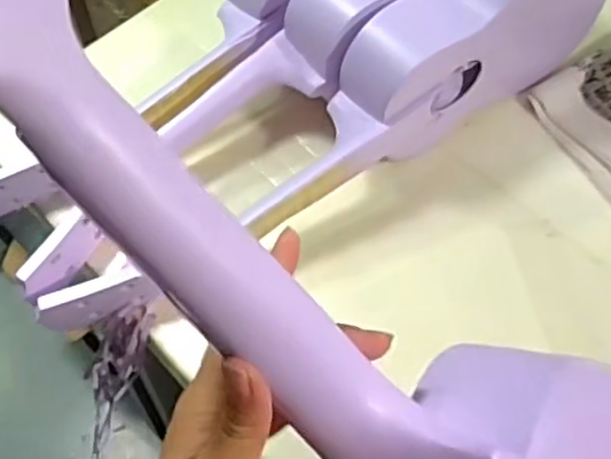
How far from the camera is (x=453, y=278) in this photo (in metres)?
0.65

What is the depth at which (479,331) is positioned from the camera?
64.2cm

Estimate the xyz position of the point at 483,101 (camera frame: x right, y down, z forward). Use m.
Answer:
(0.169, -0.125, 0.706)

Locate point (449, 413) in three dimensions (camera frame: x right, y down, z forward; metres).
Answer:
(0.059, 0.076, 0.326)

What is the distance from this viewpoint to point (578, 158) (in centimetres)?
71.1

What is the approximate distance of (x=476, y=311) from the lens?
0.65m

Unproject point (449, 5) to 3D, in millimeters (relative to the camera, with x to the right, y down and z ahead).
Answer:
(120, -188, 602)

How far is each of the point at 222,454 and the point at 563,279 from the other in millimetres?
458

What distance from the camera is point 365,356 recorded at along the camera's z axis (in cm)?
31.9

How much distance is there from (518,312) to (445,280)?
63mm

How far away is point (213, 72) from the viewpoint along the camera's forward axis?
675 millimetres

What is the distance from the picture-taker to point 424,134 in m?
0.67

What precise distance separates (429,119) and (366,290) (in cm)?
16.1

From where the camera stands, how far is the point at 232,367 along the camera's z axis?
26.9 cm

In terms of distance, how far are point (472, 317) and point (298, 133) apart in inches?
9.30

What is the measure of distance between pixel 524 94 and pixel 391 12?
7.81 inches

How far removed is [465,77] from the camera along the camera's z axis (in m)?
0.66

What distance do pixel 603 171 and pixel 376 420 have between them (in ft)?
1.60
